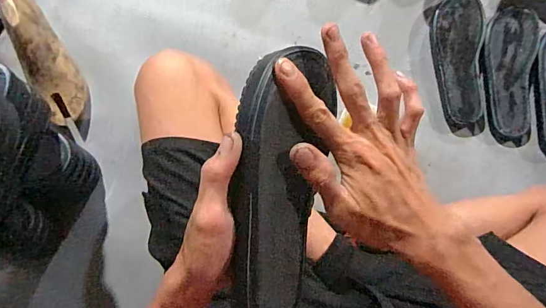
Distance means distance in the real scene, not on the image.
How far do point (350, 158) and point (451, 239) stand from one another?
0.109m

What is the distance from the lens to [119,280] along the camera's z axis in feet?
2.230

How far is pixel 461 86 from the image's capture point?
0.697 metres

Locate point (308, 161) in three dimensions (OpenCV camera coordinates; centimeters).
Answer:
(2.8, 0.6, 31.0)

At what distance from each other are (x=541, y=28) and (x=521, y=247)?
0.405m

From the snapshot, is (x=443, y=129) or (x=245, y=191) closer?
(x=245, y=191)

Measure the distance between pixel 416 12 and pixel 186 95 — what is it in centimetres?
45.9

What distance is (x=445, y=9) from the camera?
702 mm

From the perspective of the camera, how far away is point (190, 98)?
53.1 centimetres

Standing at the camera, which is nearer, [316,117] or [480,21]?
[316,117]

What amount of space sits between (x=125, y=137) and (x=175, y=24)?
0.712 feet

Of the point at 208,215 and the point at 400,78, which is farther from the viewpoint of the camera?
the point at 400,78

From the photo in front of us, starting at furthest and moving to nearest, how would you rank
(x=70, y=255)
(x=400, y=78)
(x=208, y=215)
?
(x=70, y=255) > (x=400, y=78) > (x=208, y=215)

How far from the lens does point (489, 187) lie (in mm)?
672

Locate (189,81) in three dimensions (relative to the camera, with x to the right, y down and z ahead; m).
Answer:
(-0.110, -0.094, 0.532)

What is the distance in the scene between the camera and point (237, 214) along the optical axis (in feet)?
0.999

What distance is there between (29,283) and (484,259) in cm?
66.0

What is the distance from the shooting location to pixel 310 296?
490mm

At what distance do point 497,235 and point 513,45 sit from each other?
356mm

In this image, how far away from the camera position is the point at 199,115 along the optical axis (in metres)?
0.536

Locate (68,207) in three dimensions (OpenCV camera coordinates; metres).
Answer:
(-0.338, 0.090, 0.666)

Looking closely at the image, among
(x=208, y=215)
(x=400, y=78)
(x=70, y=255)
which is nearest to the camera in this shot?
(x=208, y=215)

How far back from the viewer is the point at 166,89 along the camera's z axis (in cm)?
52.1
